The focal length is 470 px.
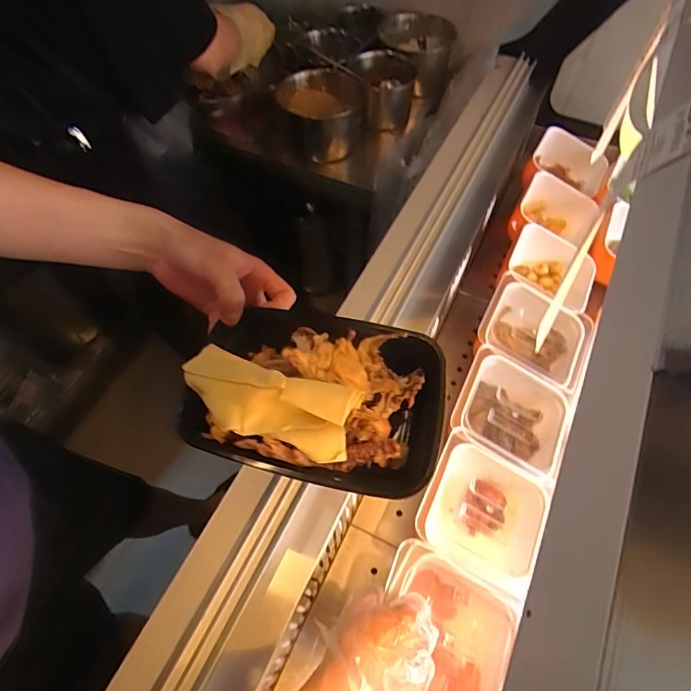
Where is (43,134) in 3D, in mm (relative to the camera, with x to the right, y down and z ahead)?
(-470, -328, 728)

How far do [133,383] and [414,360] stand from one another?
4.004 ft

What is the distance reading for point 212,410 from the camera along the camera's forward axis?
0.367 meters

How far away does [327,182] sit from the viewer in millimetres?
1063

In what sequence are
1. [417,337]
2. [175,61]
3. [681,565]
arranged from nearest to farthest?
[417,337], [681,565], [175,61]

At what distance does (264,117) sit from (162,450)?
1004 millimetres

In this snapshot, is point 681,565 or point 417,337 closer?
point 417,337

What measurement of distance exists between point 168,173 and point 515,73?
0.888 metres

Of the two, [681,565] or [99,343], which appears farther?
[99,343]

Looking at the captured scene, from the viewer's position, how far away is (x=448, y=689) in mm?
522

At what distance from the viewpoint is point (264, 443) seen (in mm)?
352

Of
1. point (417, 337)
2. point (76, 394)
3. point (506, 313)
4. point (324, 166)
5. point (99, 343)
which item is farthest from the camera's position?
point (99, 343)

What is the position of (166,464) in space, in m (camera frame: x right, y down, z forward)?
(-0.559, 0.371, 1.457)

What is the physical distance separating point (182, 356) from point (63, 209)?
3.396ft

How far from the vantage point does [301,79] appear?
3.375 feet

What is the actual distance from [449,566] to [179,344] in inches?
41.31

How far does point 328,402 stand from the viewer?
1.155 ft

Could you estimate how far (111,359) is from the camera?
137.2 centimetres

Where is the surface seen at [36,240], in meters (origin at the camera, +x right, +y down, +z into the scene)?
(-0.270, -0.092, 0.410)

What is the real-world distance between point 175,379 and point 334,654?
1127mm

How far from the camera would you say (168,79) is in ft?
2.317

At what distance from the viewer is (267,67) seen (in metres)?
1.201

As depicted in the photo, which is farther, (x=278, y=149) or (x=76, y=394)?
(x=76, y=394)
